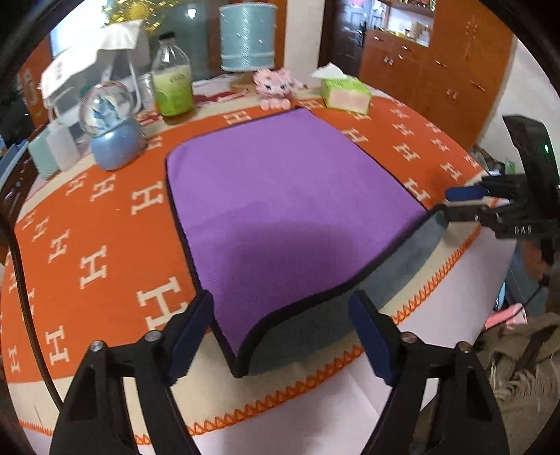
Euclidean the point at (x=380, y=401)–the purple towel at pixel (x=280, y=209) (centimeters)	21.6
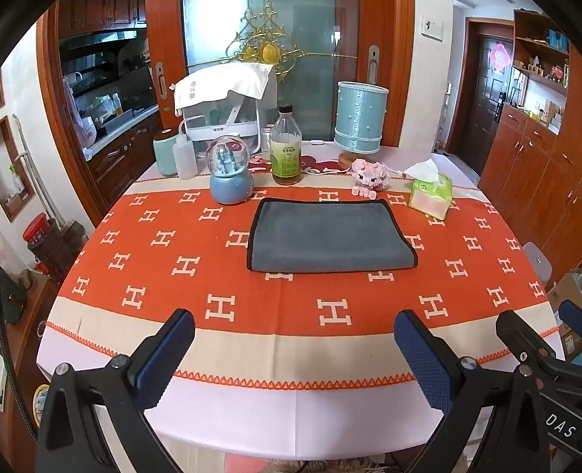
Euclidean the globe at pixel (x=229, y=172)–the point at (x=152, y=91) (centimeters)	195.6
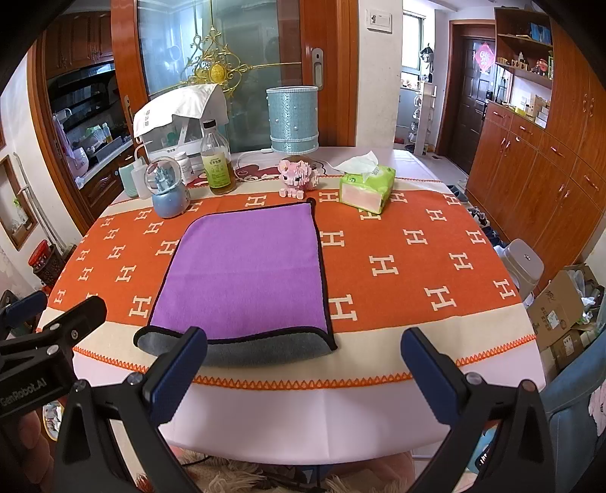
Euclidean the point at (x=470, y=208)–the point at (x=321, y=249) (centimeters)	202.3
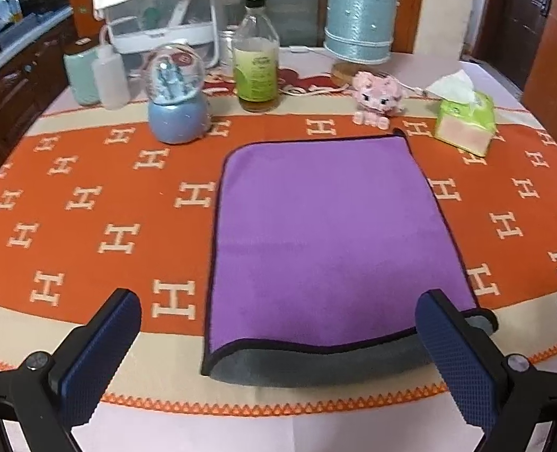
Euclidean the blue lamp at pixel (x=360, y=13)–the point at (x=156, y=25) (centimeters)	42.1
